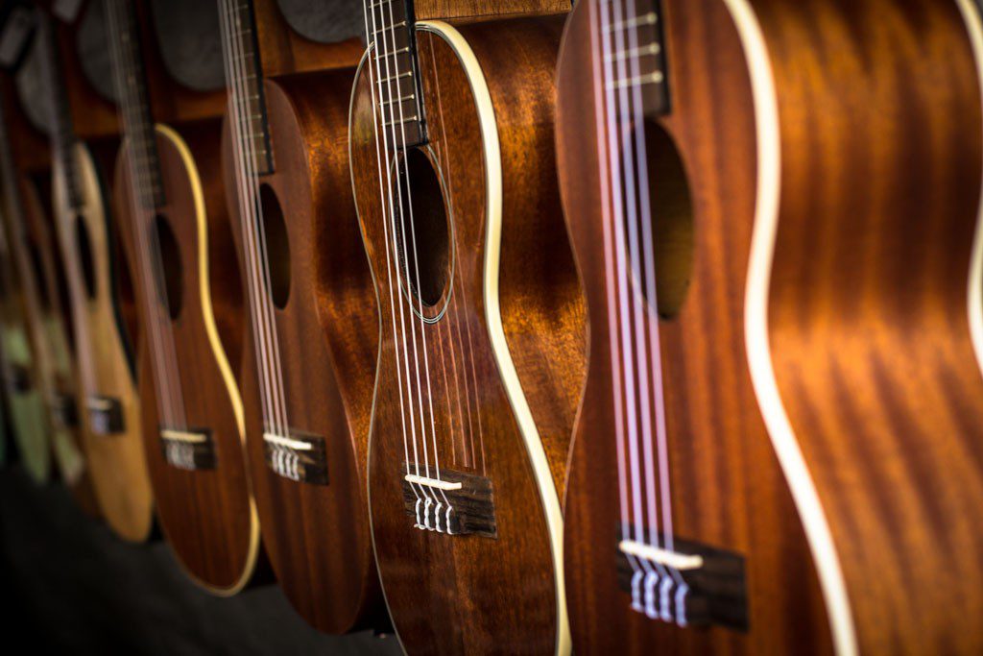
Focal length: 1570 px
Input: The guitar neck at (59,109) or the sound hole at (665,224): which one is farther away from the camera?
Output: the guitar neck
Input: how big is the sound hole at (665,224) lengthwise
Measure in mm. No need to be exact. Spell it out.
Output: sixty-eight millimetres
